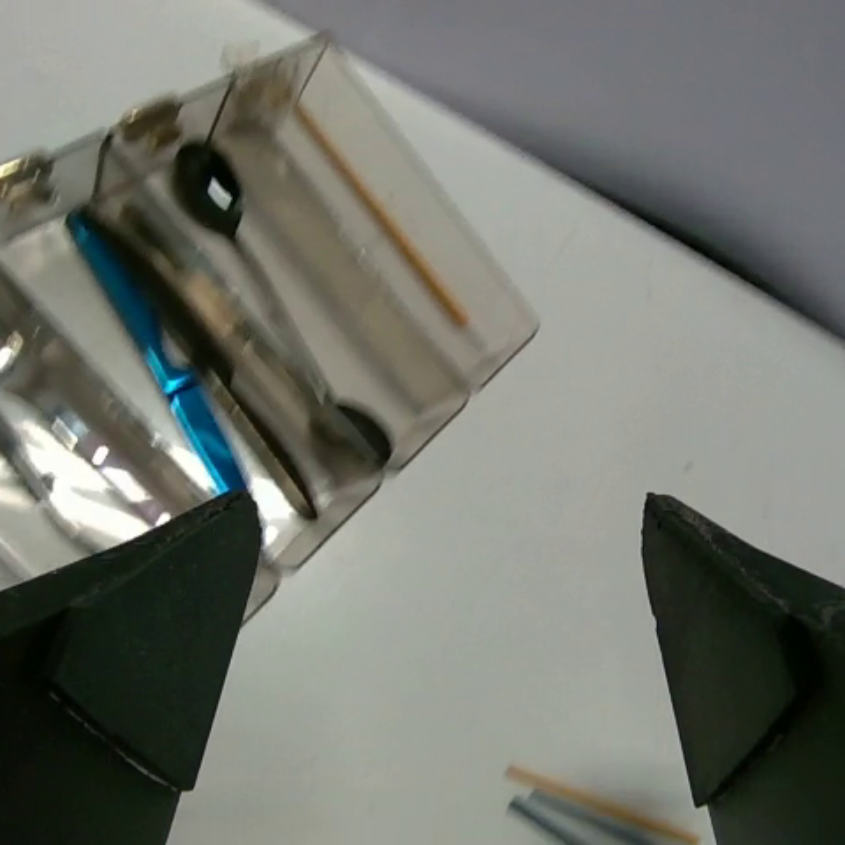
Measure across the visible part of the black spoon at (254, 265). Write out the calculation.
Actual size ~ 21.6 cm
Endpoints: (182, 146), (372, 459)
Apparent size = sqrt((372 - 182)**2 + (459 - 146)**2) = 366 px
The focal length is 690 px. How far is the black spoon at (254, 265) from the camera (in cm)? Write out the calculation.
Depth = focal length * actual size / apparent size = 690 * 21.6 / 366 = 40.7 cm
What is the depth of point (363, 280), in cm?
47.0
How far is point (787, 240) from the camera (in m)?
0.655
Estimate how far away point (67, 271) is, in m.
0.372
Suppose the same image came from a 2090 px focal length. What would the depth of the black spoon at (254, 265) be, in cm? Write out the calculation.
Depth = focal length * actual size / apparent size = 2090 * 21.6 / 366 = 123.3 cm
